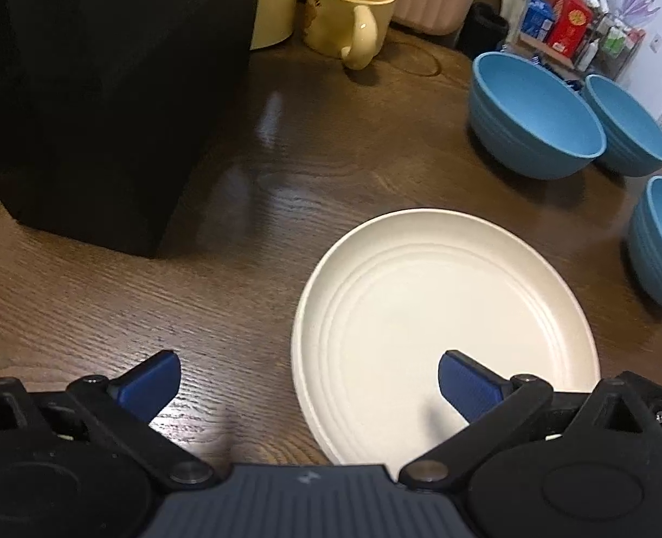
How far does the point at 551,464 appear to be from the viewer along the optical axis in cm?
5.8

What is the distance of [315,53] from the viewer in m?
0.40

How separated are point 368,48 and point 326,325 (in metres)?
0.27

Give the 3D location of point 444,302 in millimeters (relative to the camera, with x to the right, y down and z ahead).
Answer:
(76, 23, 264)

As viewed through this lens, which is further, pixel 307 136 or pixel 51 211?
pixel 307 136

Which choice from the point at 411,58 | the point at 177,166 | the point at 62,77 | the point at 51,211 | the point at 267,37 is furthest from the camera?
the point at 411,58

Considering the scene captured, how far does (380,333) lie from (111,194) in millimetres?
176

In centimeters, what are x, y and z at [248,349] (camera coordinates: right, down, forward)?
(-4.9, 4.8, 23.6)

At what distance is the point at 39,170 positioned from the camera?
0.583ft

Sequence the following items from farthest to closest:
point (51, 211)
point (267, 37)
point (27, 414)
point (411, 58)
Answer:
point (411, 58) → point (267, 37) → point (51, 211) → point (27, 414)

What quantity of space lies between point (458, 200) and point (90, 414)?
0.31 meters

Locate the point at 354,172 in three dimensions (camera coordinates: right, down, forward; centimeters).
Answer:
(1.9, -7.8, 32.1)

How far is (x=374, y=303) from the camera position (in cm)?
25.3

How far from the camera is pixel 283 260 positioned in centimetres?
27.0

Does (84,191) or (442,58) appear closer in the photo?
(84,191)

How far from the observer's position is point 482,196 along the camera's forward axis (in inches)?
13.23

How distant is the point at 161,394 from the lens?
11.9 centimetres

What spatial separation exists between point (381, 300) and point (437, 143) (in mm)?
184

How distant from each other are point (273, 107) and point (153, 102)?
0.17 metres

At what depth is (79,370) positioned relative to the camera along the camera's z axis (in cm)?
20.6

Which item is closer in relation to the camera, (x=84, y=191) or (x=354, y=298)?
(x=84, y=191)

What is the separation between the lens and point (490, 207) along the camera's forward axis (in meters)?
0.33

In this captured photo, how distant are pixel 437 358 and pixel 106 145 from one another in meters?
0.22
